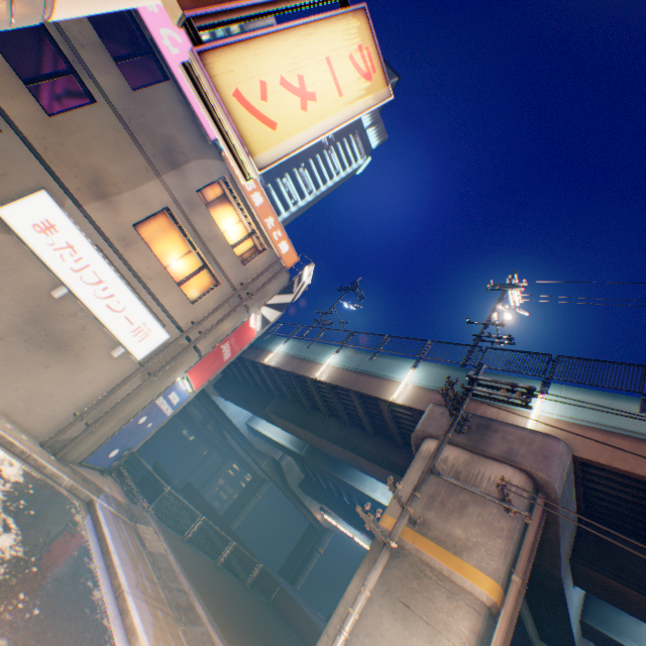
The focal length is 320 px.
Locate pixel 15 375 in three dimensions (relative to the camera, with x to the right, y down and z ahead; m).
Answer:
(-9.66, 1.66, 10.15)

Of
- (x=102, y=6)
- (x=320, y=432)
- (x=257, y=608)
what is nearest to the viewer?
(x=102, y=6)

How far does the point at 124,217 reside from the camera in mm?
11828

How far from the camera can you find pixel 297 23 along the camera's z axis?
13.9ft

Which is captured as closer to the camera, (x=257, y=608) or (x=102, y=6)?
(x=102, y=6)

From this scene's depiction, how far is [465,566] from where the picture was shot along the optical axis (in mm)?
7707

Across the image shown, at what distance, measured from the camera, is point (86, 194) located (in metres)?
11.0

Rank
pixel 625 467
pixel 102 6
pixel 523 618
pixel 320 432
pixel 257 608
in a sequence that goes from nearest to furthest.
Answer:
1. pixel 102 6
2. pixel 625 467
3. pixel 523 618
4. pixel 257 608
5. pixel 320 432

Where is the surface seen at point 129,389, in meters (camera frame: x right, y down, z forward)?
(-7.38, 2.52, 12.33)

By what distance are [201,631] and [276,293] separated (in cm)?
1290

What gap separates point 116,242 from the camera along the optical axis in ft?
38.4

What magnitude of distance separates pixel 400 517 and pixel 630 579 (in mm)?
7717

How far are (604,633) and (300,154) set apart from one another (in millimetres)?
56468

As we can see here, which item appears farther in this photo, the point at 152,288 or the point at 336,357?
the point at 336,357

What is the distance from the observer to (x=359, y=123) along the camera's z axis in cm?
5978

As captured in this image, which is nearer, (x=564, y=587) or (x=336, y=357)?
(x=564, y=587)

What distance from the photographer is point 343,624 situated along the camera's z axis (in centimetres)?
642

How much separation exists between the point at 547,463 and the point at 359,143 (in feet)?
208

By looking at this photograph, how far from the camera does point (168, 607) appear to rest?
8062 millimetres

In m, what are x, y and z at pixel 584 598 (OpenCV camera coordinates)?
(10.57, 11.10, 13.03)

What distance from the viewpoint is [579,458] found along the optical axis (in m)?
9.21

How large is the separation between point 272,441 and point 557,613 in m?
22.4

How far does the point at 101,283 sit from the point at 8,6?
10.2 metres
